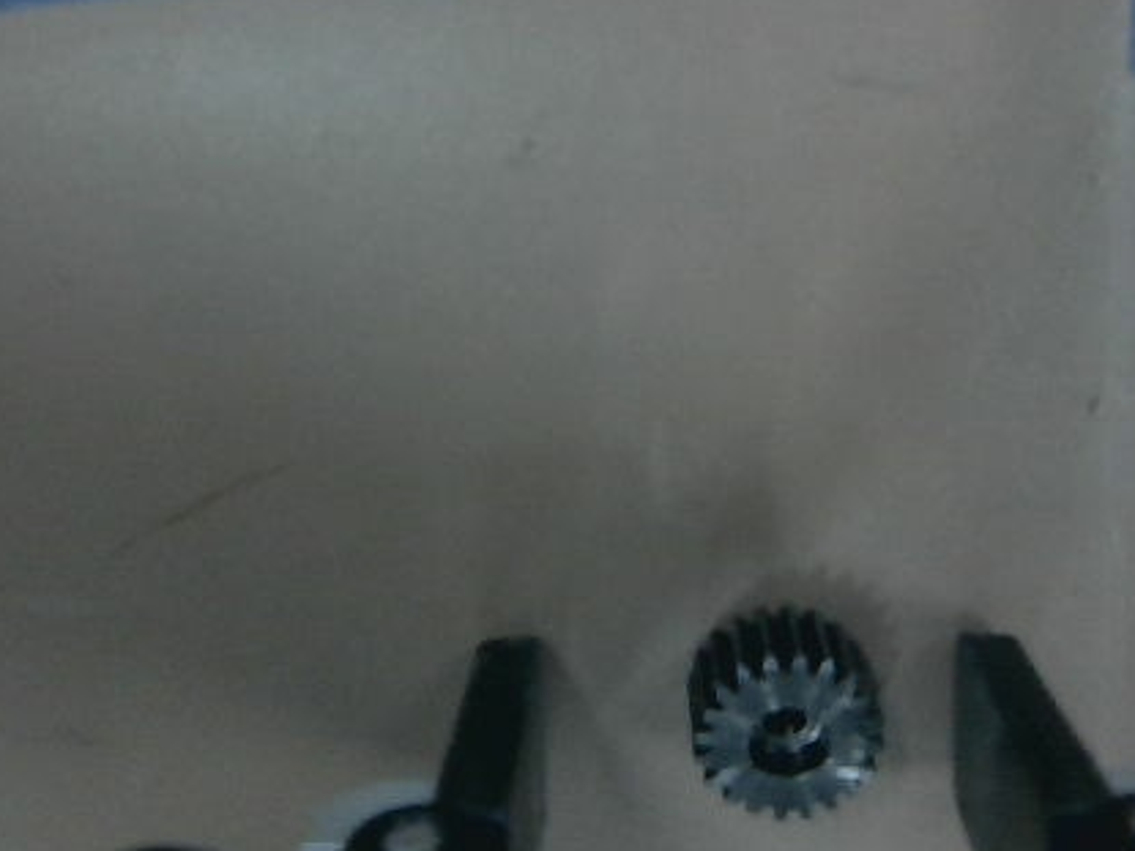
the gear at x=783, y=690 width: 0.021 meters
